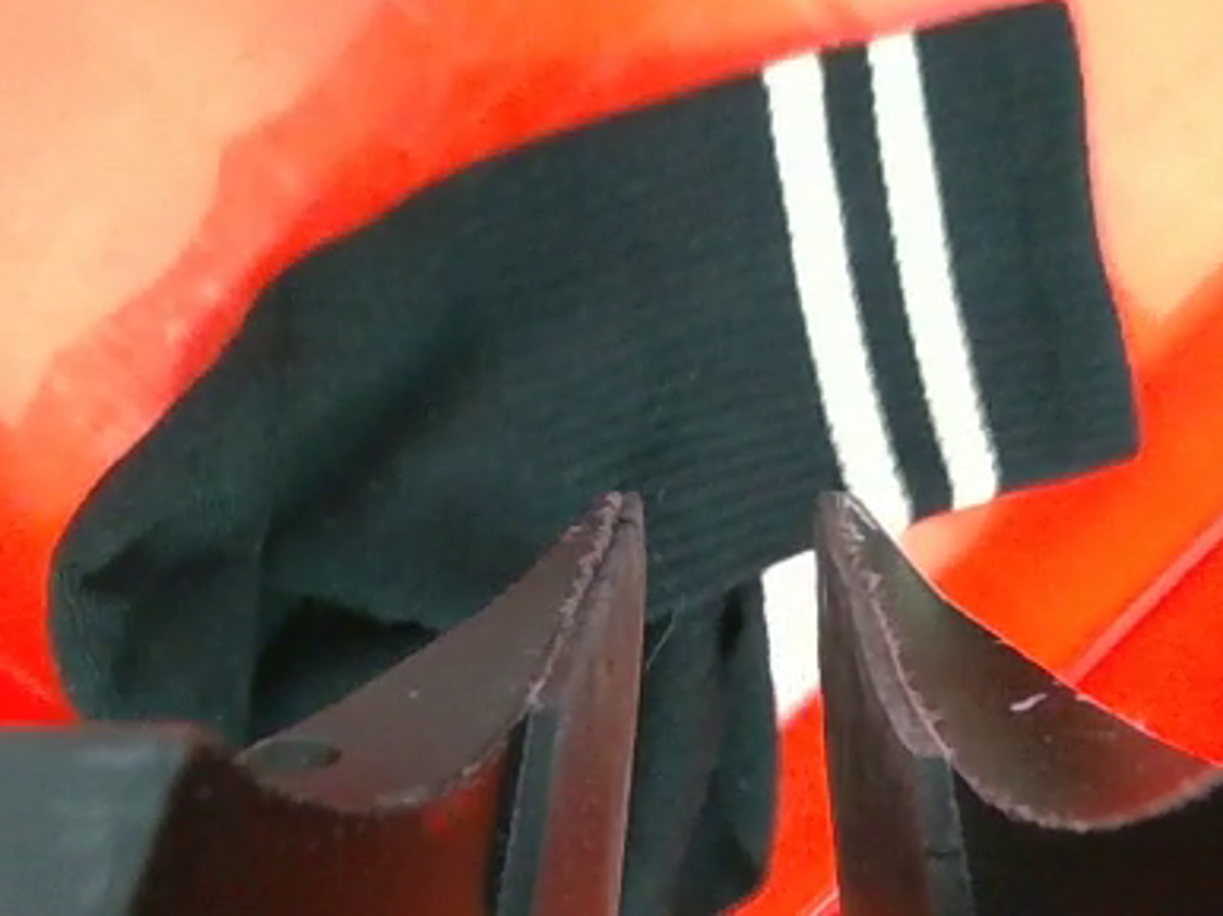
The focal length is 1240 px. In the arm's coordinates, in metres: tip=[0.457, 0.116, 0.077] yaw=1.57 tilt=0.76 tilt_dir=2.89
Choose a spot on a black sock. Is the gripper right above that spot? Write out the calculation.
Black sock: at (641, 318)
Where the gripper would land: (659, 450)
Gap right in the image ≈ -0.003 m
Gap up in the image ≈ 0.020 m
Image right, in the arm's axes = (cos(yaw), sin(yaw)) = (cos(1.57), sin(1.57)) = (0.001, 1.000)
Image up, in the arm's axes = (-sin(yaw), cos(yaw)) = (-1.000, 0.001)
Move = gap right * image right + gap up * image up = -0.003 * (0.001, 1.000) + 0.020 * (-1.000, 0.001) = (-0.020, -0.003) m
Target = tip + move = (0.457, 0.116) + (-0.020, -0.003) = (0.437, 0.113) m
Distance to move = sqrt((-0.020)^2 + (-0.003)^2) = 0.02022 m
Lined up (within 0.02 m)? 0.02022 >= 0.02, so no
